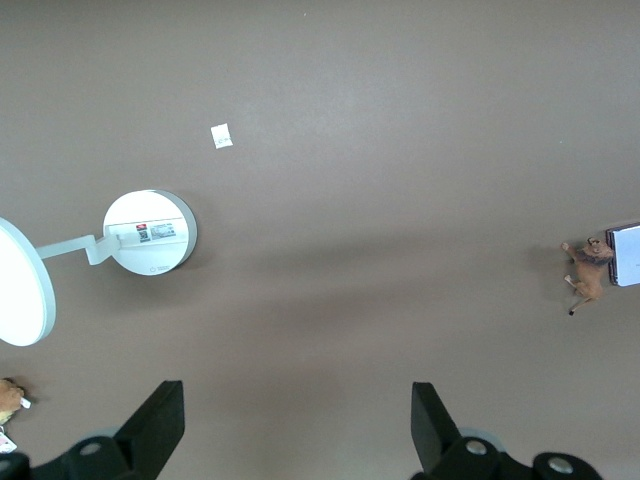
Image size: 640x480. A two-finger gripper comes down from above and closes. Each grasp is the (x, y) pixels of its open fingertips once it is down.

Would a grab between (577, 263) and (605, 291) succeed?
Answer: No

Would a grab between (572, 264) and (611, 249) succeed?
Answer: Yes

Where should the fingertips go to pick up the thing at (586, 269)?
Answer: [[570, 284], [612, 270]]

